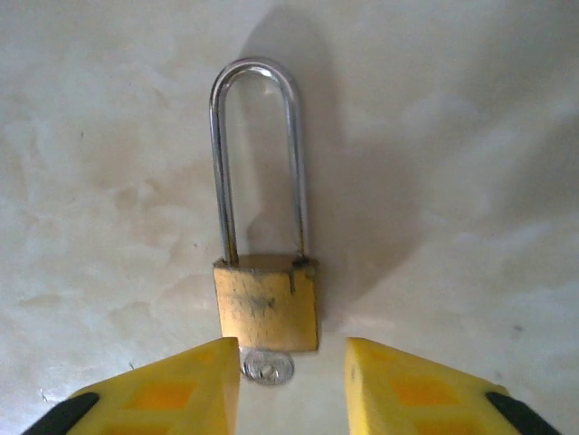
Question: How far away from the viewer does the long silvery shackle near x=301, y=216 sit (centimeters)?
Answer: 10.2 centimeters

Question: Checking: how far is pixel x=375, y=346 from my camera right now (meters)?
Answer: 0.085 meters

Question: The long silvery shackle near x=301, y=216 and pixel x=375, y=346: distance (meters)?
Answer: 0.040 meters

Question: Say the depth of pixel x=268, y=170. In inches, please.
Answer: 3.9 inches

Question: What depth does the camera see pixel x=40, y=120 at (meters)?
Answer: 0.112 meters

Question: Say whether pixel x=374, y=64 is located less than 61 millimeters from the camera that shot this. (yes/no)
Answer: No

